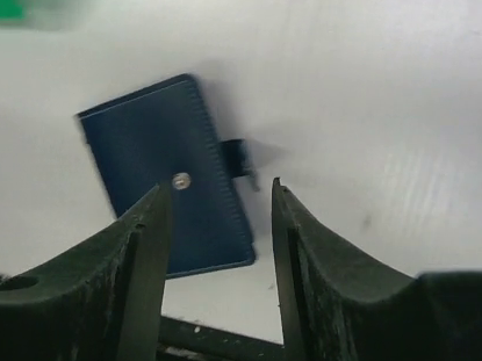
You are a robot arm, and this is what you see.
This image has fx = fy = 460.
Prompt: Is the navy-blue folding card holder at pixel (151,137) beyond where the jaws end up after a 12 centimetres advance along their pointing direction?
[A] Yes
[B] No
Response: B

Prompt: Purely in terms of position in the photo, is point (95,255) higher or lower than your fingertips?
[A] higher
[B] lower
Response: B

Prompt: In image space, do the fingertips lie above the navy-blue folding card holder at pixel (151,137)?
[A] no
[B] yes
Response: A

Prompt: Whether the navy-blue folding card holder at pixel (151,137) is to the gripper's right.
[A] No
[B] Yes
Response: A

